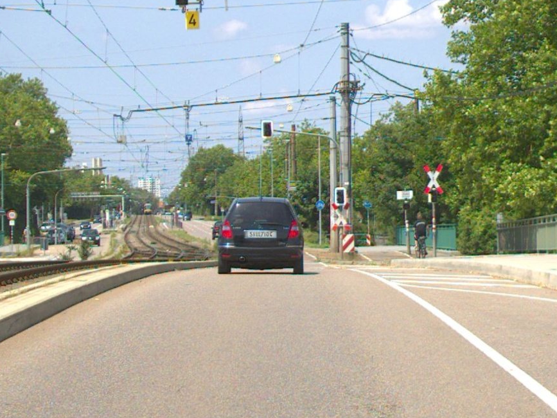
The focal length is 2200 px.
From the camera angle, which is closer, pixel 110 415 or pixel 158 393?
pixel 110 415

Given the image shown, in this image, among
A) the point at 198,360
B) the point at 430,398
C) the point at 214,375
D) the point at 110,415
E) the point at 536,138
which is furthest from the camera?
the point at 536,138

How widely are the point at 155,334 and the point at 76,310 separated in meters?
3.94

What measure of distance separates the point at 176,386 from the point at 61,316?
25.4 ft

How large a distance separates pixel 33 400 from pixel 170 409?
0.98 metres

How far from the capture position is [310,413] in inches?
541

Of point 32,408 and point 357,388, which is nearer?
point 32,408

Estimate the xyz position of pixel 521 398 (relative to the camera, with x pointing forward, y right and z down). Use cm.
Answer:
(1473, 163, 126)

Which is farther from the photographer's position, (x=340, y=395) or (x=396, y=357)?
(x=396, y=357)

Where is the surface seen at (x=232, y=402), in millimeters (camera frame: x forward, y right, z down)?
(14511, -303, 1261)

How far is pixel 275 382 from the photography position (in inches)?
624

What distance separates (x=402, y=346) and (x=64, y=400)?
5604 mm

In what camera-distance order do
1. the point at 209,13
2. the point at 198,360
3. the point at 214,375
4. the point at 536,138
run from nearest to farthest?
the point at 214,375 → the point at 198,360 → the point at 209,13 → the point at 536,138

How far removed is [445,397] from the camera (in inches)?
586

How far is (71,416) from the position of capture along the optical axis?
1362 cm

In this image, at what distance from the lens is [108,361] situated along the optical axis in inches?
693

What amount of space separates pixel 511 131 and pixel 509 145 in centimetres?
111

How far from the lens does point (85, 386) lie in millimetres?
15702

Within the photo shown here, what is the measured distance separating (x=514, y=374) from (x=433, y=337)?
437 centimetres

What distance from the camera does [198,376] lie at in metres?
16.4

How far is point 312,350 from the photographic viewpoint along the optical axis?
62.5 ft

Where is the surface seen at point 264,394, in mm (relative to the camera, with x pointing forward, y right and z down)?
(15055, -95, 1259)

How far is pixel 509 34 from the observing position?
3091 inches
